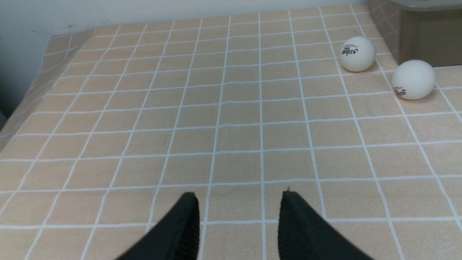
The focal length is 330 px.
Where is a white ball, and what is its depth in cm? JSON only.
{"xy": [414, 77], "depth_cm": 32.3}
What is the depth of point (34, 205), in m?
0.298
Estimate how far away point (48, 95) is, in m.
0.433
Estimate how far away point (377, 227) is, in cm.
24.8
